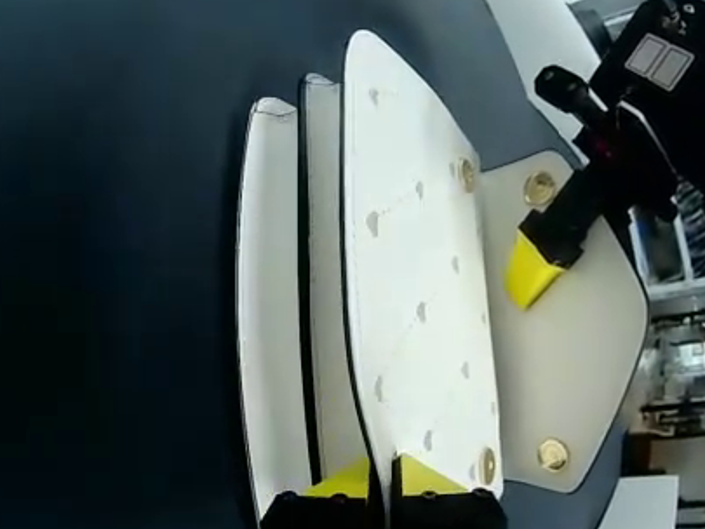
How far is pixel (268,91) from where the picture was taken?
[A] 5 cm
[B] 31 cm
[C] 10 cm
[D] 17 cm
D
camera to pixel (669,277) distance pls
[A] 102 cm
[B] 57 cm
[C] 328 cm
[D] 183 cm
D
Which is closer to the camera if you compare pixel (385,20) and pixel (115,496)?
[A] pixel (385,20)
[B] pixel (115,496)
B
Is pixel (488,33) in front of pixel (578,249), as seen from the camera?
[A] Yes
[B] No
B
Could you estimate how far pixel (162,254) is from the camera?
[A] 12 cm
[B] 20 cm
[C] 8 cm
A
